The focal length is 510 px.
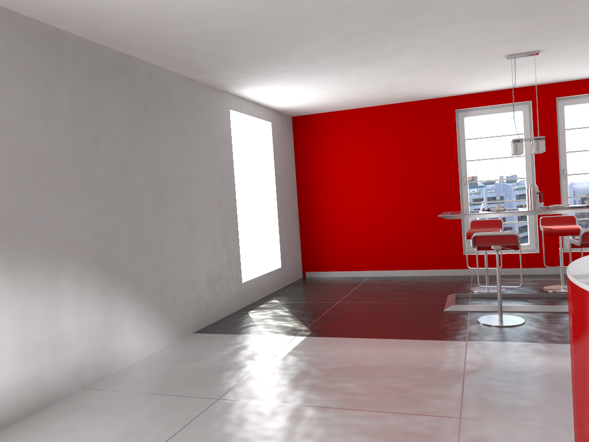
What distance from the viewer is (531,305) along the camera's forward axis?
5.09m

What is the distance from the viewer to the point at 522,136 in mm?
7174

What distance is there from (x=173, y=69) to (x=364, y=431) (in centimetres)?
374

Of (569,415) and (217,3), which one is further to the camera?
(217,3)

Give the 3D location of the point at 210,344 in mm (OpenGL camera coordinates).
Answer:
(-769, -1125, -4653)

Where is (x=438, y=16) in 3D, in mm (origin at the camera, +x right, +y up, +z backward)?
(1120, 1585, -3965)

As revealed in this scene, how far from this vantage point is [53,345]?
3466 mm

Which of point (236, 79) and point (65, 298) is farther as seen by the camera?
point (236, 79)

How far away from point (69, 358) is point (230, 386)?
1.15m

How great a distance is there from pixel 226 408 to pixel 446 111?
18.6 feet

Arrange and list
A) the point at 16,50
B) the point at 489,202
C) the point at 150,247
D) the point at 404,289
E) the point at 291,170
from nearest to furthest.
the point at 16,50 → the point at 150,247 → the point at 404,289 → the point at 489,202 → the point at 291,170

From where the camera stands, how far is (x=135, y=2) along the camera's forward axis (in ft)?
10.8

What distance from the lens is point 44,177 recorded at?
3.46 m

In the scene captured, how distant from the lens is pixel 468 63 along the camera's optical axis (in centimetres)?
550

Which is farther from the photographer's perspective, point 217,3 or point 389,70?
point 389,70

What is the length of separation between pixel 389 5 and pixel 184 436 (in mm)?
3132

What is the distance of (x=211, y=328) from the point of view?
5.26 m

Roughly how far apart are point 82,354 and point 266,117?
4.39 meters

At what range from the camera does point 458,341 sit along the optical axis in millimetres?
4219

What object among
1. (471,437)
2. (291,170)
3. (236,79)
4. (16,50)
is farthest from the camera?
(291,170)

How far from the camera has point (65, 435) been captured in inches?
115

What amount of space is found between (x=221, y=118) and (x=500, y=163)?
4.04 metres

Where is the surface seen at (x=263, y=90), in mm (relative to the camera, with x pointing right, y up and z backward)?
(-376, 1568, -6111)
